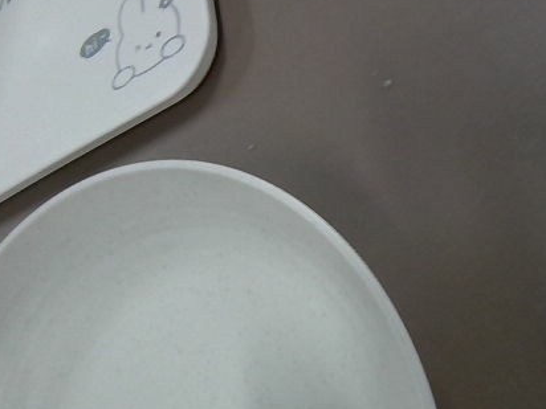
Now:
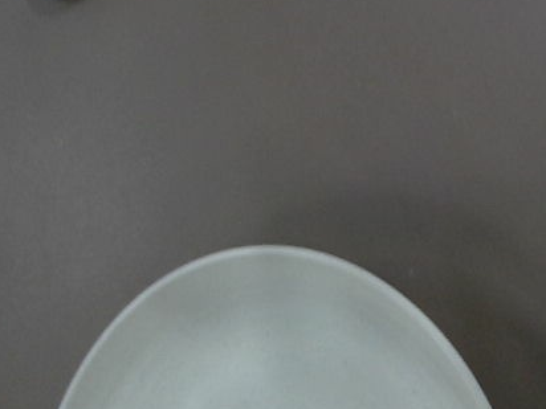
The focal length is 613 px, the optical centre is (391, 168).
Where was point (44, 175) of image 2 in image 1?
out of view
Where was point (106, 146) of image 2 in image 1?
out of view
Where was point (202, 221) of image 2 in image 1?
out of view
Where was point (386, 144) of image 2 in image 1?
out of view
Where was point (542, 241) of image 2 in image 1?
out of view
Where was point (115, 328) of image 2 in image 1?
out of view
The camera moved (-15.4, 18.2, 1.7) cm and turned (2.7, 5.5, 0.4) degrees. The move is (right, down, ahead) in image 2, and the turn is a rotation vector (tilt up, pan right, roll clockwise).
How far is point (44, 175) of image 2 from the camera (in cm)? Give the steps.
In image 1: out of view, so can't triangulate
Depth ≈ 33.4 cm
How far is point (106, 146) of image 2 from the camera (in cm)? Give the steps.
In image 1: out of view, so can't triangulate
Depth ≈ 32.0 cm
